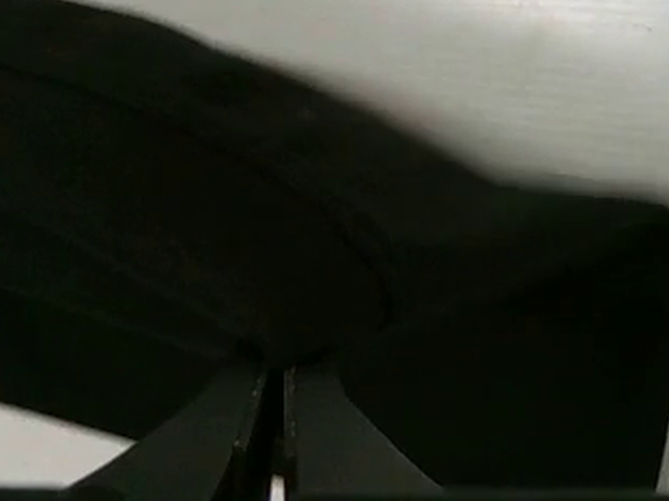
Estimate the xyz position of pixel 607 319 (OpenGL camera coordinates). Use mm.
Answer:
(93, -23, -290)

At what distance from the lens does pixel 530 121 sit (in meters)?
0.288

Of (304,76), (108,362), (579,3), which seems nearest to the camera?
(579,3)

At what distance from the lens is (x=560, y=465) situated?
12.41 inches

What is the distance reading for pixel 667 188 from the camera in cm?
27.5

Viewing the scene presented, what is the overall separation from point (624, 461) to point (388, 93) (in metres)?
0.157

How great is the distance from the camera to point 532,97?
0.286 metres

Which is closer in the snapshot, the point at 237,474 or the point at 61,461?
the point at 237,474

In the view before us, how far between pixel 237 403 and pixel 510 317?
211 millimetres

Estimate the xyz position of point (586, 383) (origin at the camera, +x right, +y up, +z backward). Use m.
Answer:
(0.089, -0.047, -0.302)

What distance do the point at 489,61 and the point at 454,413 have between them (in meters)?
0.132

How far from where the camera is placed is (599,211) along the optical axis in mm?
279

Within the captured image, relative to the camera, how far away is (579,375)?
30.2cm

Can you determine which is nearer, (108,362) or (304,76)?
(304,76)

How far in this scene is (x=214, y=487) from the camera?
7.8 centimetres

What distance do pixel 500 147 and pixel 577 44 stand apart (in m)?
0.043

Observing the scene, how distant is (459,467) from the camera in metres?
0.331
